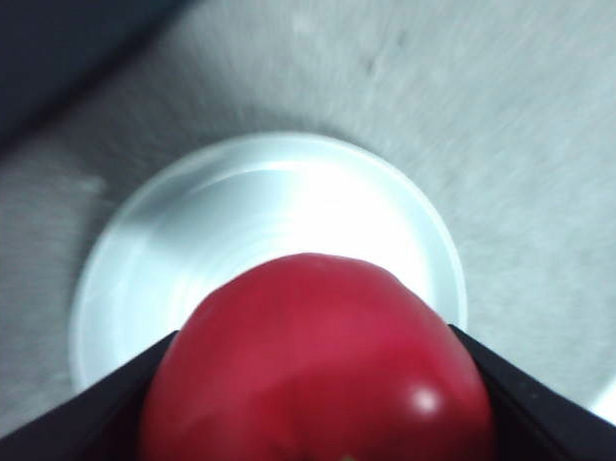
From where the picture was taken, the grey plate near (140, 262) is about 8.4in away.
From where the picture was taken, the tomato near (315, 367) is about 2.9in away.
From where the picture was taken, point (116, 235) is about 8.1in away.
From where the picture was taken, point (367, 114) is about 9.5in away.
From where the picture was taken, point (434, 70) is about 9.8in away.
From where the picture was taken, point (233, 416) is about 2.8in away.
